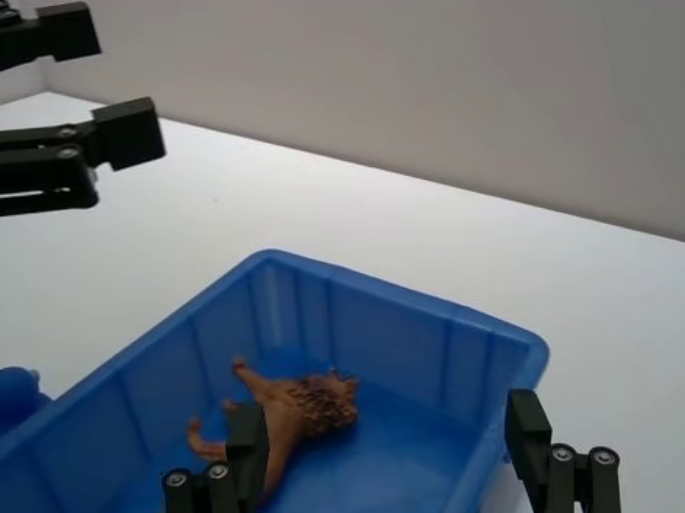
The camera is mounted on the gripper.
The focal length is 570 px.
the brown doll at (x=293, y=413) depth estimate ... 0.293 m
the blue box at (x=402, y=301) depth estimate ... 0.306 m
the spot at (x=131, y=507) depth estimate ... 0.280 m
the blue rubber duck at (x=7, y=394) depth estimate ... 0.309 m
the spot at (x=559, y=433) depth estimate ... 0.312 m
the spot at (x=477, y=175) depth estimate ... 0.559 m
